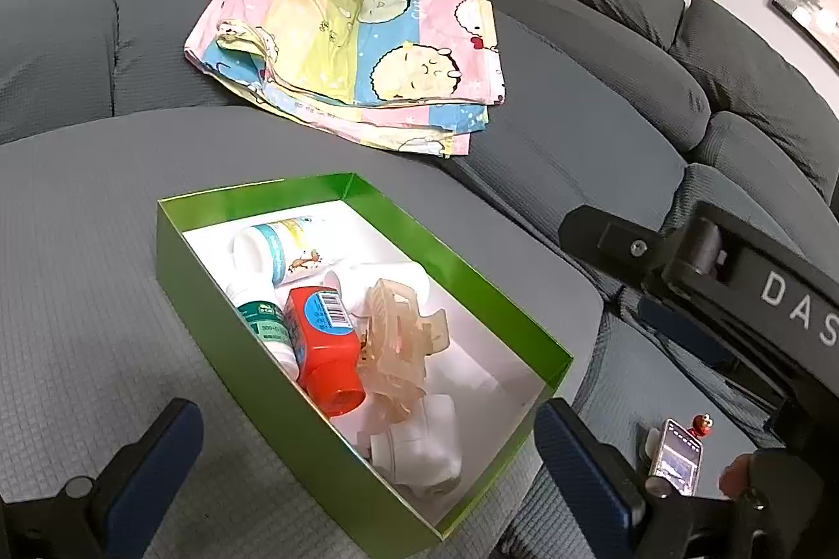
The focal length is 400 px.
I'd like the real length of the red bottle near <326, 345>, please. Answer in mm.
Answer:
approx. 83 mm
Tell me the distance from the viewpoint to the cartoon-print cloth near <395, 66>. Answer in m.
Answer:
approx. 0.653 m
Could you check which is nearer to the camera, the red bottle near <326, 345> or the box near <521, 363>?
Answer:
the red bottle
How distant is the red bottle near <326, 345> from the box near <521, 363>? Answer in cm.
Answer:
approx. 18.1 cm
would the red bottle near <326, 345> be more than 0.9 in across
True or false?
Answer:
true
